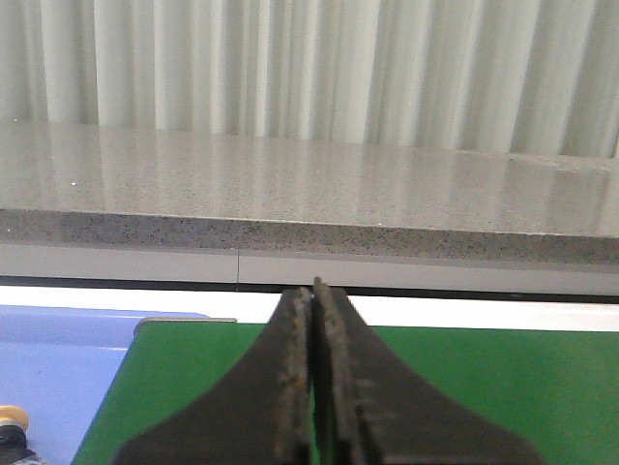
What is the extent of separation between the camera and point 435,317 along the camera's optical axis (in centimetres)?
55.6

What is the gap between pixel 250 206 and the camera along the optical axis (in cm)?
60.7

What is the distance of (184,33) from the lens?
102.3cm

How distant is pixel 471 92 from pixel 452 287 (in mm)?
595

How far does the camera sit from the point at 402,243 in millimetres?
583

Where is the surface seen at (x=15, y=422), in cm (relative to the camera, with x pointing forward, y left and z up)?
(32.6, 20.2, -14.5)

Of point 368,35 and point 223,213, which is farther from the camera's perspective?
point 368,35

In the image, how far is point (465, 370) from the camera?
0.353 metres

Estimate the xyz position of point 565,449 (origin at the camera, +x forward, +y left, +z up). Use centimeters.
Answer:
(28.3, -15.1, -14.2)

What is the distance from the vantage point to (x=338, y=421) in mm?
74

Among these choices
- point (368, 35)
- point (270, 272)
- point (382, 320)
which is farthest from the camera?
point (368, 35)

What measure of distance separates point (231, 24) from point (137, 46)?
209mm

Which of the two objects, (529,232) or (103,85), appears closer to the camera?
(529,232)

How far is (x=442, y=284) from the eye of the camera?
61.4 centimetres

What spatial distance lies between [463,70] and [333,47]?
0.940 ft

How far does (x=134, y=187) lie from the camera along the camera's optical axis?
25.69 inches

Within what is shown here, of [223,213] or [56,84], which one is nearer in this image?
[223,213]

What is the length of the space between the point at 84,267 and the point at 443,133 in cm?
80.8

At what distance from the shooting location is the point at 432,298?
2.011 ft

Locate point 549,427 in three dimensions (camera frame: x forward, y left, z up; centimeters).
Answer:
(30.1, -15.1, -13.6)

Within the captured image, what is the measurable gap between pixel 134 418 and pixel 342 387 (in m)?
0.256

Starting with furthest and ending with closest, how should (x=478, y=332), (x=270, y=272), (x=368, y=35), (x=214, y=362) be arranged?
(x=368, y=35) → (x=270, y=272) → (x=478, y=332) → (x=214, y=362)

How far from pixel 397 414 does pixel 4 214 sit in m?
0.595
